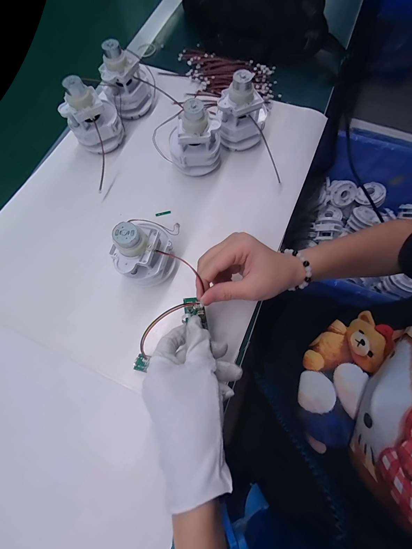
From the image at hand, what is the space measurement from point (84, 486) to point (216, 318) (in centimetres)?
50.3

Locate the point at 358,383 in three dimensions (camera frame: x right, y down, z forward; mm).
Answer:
(205, 146, 311)

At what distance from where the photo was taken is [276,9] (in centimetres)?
37.9

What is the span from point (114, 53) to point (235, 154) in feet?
0.690

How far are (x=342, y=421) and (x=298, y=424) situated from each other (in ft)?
0.183

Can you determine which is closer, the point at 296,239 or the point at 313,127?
the point at 313,127

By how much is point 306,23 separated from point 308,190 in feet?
1.115

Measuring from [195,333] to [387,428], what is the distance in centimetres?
20.4

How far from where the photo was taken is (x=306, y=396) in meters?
0.332

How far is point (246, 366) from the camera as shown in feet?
1.199

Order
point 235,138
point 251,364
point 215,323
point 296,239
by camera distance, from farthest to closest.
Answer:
point 296,239 → point 251,364 → point 235,138 → point 215,323

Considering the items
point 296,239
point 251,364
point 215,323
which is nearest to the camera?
point 215,323

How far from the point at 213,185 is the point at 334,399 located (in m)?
0.346

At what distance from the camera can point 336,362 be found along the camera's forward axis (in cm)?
33.2

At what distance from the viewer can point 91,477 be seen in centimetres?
49.0

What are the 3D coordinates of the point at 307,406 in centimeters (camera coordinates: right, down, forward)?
(14.3, 18.6, 32.6)

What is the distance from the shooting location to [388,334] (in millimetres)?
286

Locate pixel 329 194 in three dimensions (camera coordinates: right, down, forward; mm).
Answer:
(351, -227, 659)

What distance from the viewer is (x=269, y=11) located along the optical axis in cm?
38.5

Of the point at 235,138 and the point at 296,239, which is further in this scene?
the point at 296,239

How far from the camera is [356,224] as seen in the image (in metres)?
0.628

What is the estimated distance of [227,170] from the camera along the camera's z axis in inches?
13.64
